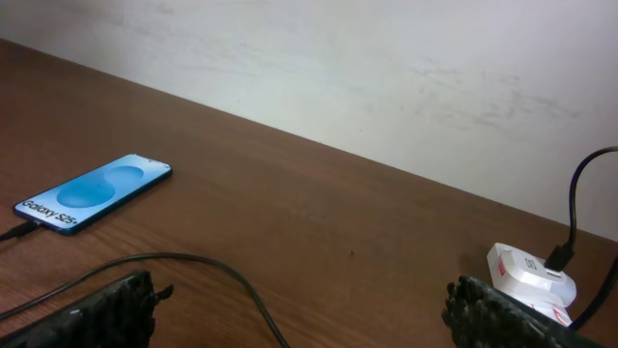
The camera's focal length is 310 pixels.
Q: What's the range from the camera to the spot at pixel (79, 177) in cm? No need to be exact. Don't use digits.
A: Thirty-eight centimetres
Q: Taking the spot at pixel (344, 234) as the closer one, how much farther is the spot at pixel (290, 143) in cm? No need to be exact. Don't use digits.
A: Twenty-one centimetres
Q: Is it the spot at pixel (43, 139) or the spot at pixel (461, 298) that's farther from the camera?
A: The spot at pixel (43, 139)
Q: So how far away from us is the spot at pixel (598, 158) in this picture in cm? No need to be exact. Don't use digits.
A: Fifty-one centimetres
Q: Report the point-to-point distance between the spot at pixel (79, 177) and the spot at pixel (507, 97). I need it in cm. No need to be exact. Don't use digits.
A: Sixty-four centimetres
Q: From the camera, how far is the spot at pixel (507, 97) in cm? No need to be exact. Don't use digits.
A: Fifty-one centimetres
Q: Could you tell me how far apart the spot at pixel (290, 143) and the spot at pixel (43, 139) really are in cm? No need to be exact. Don't use digits.
A: Thirty-nine centimetres
Q: Please determine how far apart the spot at pixel (344, 234) and the spot at pixel (461, 298) are. I need it in cm. No need to be exact. Don't use digits.
A: Thirty-two centimetres
